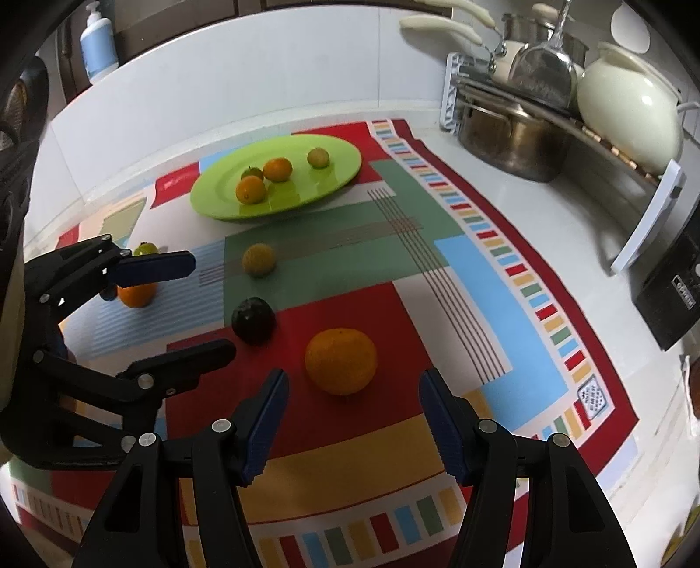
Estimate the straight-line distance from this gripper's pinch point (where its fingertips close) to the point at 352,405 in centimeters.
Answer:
3.5

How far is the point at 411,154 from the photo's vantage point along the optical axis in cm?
34.7

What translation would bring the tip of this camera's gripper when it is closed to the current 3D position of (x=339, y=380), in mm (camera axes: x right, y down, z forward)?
(-8, 5, 6)

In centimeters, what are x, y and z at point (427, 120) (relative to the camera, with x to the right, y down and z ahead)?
(13.8, -33.7, 41.0)

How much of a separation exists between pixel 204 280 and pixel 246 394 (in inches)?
4.57

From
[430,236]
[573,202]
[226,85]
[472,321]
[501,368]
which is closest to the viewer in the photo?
[501,368]

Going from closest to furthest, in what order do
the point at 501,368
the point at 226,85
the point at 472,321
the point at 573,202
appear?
1. the point at 501,368
2. the point at 472,321
3. the point at 226,85
4. the point at 573,202

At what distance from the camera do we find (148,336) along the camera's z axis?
0.180 meters

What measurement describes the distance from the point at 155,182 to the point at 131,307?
0.276m

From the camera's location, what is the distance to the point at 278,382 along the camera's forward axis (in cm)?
10.6

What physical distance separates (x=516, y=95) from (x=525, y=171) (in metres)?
0.122

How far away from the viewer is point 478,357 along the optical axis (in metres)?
0.167

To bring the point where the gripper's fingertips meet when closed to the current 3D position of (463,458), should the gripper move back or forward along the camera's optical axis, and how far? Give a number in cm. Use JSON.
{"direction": "back", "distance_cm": 6.4}

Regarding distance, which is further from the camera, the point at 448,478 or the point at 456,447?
the point at 448,478

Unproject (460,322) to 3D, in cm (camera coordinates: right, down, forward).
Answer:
(7.7, 1.6, 18.4)

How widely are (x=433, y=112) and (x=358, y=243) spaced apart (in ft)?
1.220

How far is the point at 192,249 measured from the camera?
9.43 inches

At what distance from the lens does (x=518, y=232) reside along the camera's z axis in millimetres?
246

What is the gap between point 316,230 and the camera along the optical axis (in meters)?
0.245

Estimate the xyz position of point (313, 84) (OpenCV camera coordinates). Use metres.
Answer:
(-0.065, -0.343, 0.324)

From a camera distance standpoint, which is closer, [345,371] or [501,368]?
[345,371]

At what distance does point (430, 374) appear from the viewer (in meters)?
0.109

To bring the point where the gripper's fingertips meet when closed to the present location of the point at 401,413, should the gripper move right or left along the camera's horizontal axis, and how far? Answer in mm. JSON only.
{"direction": "right", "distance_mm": 27}

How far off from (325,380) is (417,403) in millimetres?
59

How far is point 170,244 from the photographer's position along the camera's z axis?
24.8 centimetres

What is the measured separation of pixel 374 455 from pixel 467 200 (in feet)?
0.900

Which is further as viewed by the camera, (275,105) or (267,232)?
(275,105)
